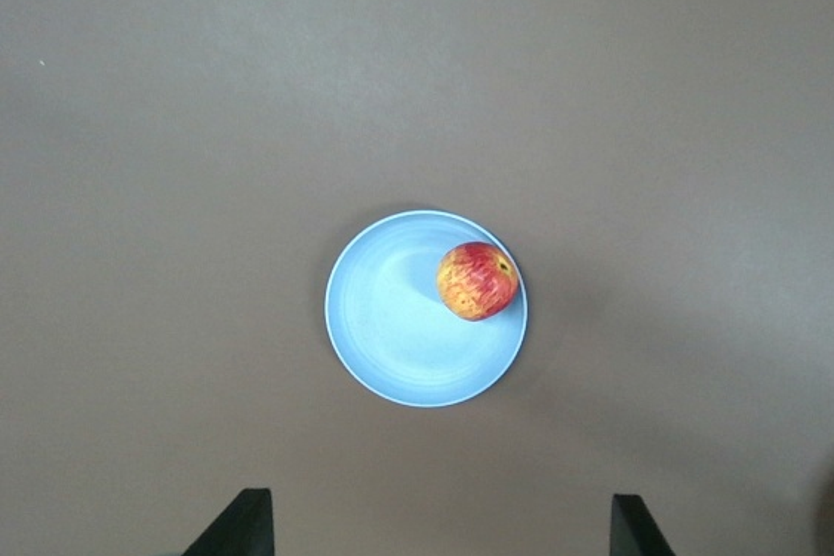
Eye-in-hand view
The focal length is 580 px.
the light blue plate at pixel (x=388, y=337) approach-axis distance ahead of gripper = 43.0 centimeters.
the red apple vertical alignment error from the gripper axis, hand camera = Up: 5.9 centimeters.
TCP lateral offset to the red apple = Right: 1.0 centimeters.
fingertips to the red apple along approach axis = 35.2 centimeters.
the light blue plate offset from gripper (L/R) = Left: 8.3 centimeters.
